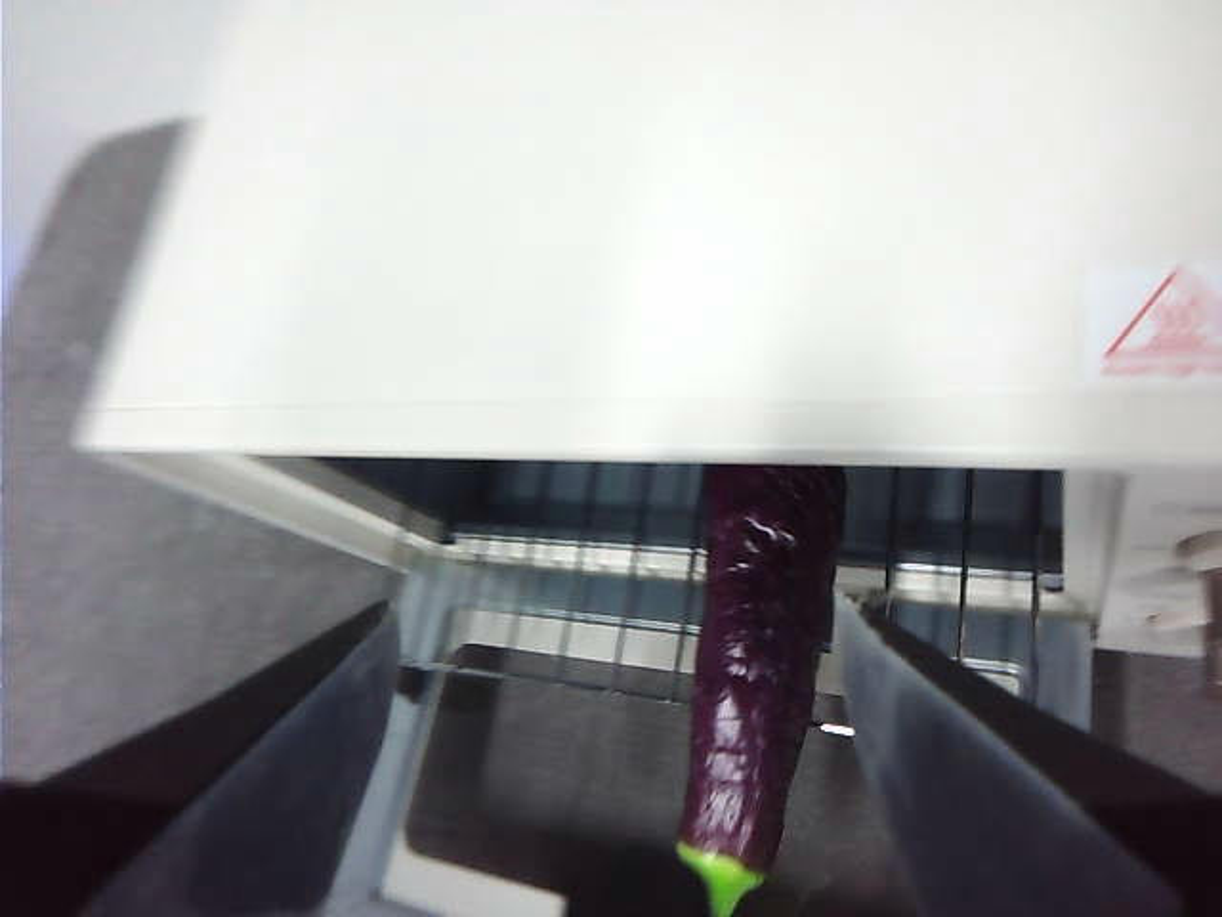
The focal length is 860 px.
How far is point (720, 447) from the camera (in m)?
0.180
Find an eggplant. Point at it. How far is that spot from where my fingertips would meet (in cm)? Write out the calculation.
Where the fingertips would meet: at (625, 621), depth ≈ 13.4 cm
Eggplant: at (764, 633), depth ≈ 25.2 cm
Ahead = object depth − fingertip depth = 25.2 − 13.4 = 11.8 cm
Right of the fingertips ≈ 4.1 cm
Down from the fingertips ≈ 2.6 cm
Total distance = √(ahead² + right² + down²) = √(11.8² + 4.1² + 2.6²) = 12.8 cm
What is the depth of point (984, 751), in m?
0.092
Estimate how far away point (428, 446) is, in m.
0.214
